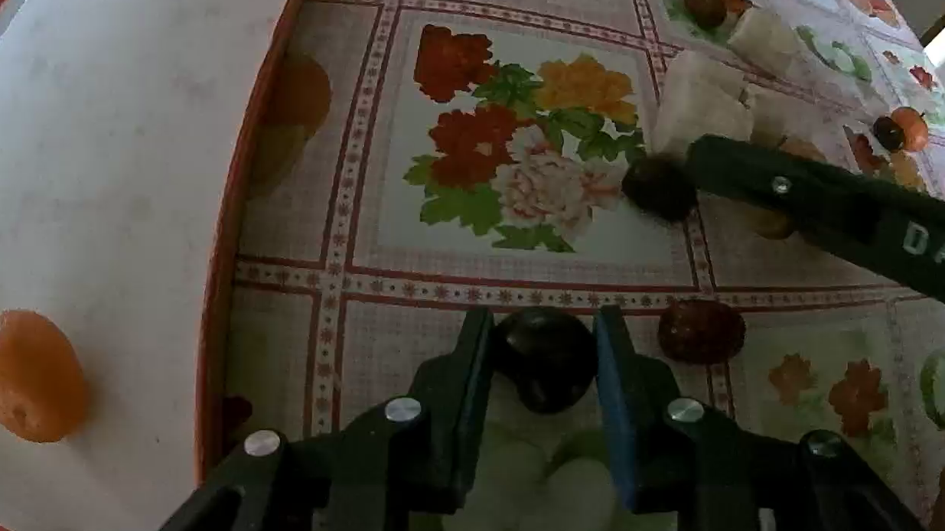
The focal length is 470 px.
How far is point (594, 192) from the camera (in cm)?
16.0
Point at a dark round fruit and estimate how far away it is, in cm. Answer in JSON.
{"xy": [542, 346], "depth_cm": 10.7}
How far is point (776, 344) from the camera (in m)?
0.15
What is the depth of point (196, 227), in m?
0.11
